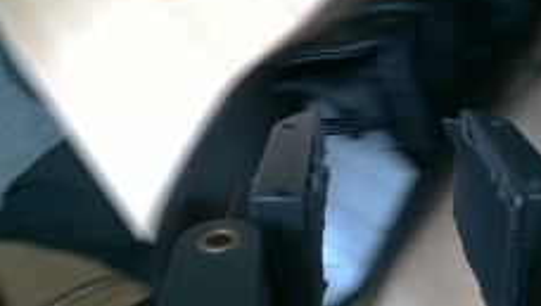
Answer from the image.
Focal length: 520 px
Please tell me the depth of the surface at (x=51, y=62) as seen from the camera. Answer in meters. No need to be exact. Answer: 0.31
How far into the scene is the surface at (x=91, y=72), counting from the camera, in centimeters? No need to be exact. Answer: 31
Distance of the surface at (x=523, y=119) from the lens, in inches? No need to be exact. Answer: 9
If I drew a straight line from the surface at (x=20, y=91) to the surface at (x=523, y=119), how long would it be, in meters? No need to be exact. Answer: 1.06
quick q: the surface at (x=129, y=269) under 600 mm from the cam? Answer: yes
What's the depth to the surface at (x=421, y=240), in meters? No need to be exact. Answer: 0.23
